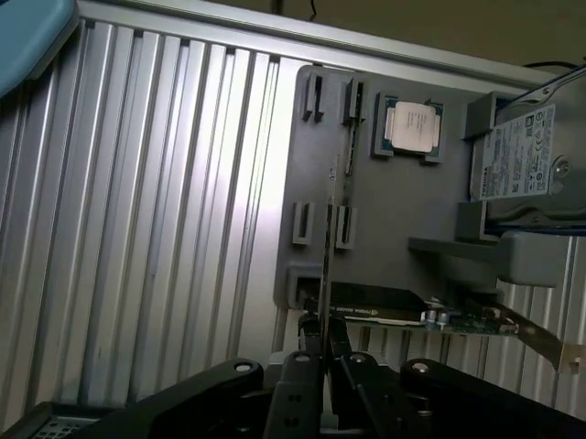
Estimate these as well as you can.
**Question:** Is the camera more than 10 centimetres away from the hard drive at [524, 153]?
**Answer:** Yep

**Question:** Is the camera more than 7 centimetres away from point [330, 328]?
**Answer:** Yep

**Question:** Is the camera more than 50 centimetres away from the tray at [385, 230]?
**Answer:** Nope

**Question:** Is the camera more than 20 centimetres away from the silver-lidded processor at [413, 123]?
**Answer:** Yep

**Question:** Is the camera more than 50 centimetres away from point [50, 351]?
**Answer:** Nope

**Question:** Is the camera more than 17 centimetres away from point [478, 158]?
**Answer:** Yep

